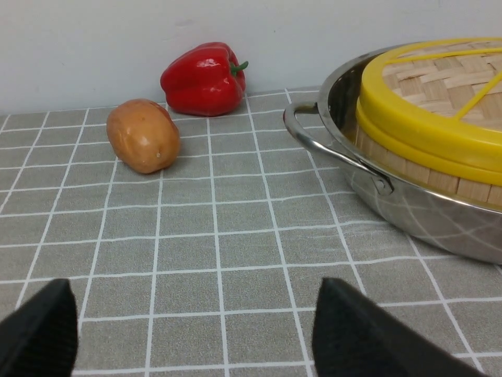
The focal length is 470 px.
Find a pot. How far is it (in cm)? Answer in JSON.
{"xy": [463, 225], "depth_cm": 28.2}
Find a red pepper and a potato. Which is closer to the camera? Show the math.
Red pepper: pixel (203, 80), depth ≈ 48.9 cm
Potato: pixel (143, 131), depth ≈ 41.4 cm
Compare the depths: 41.4 < 48.9
Answer: potato
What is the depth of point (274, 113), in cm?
51.2
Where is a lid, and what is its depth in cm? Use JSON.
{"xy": [437, 101], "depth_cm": 30.3}
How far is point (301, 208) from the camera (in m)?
0.382
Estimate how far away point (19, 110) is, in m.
0.581
